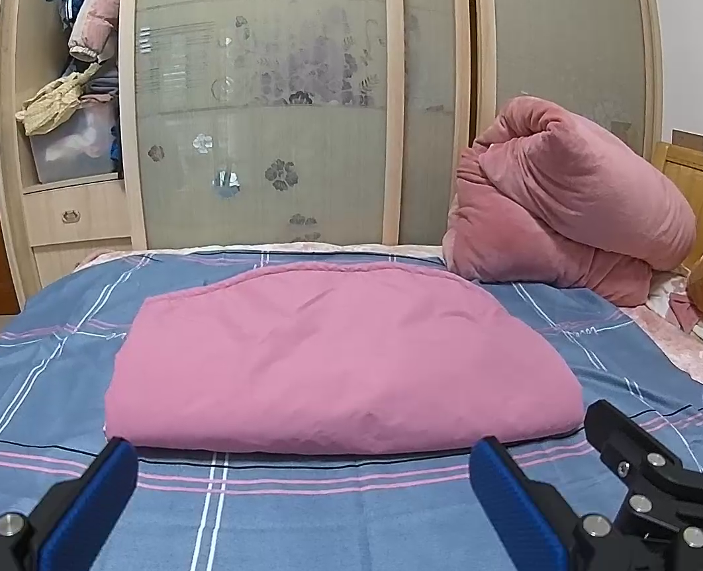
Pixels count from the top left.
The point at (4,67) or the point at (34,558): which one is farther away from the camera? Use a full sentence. Comparing how far the point at (4,67) and the point at (34,558) are from the camera, the farther is the point at (4,67).
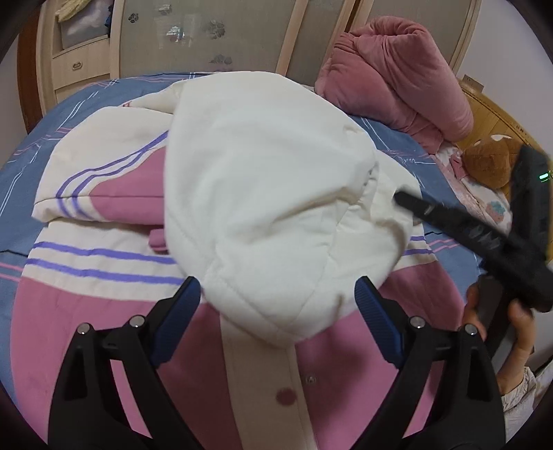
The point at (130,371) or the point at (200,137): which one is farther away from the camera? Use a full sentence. Comparing how far the point at (130,371) and the point at (200,137) are from the camera, the farther is the point at (200,137).
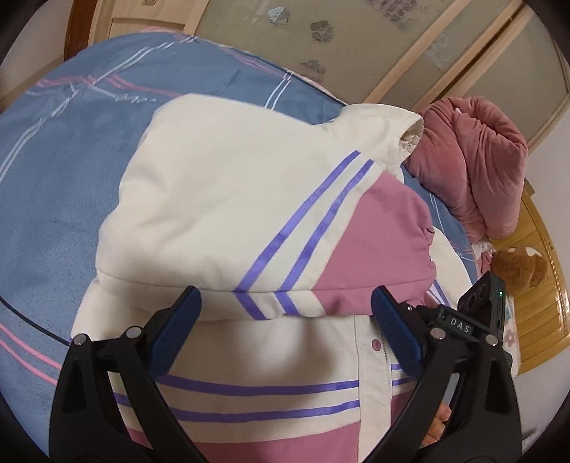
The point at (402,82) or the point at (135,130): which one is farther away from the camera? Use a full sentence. Comparing how far the point at (402,82) and the point at (135,130) are from the camera, the farther is the point at (402,82).
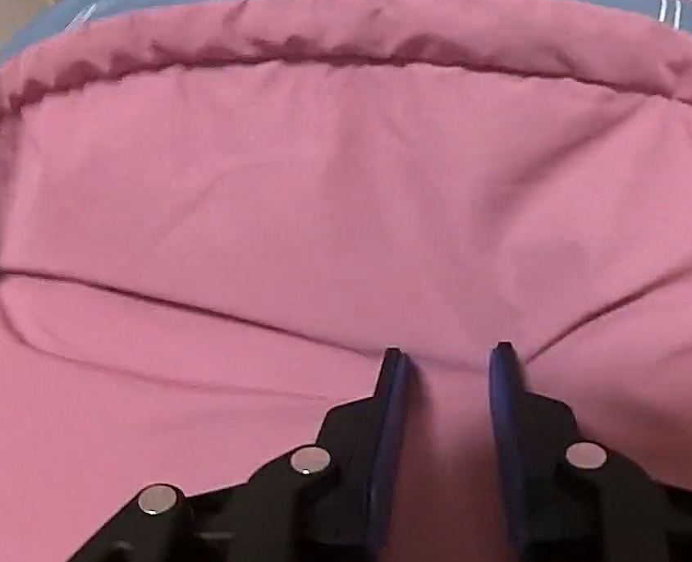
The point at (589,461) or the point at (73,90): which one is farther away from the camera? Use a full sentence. Comparing how far the point at (589,461) and the point at (73,90) are from the camera, the farther is the point at (73,90).
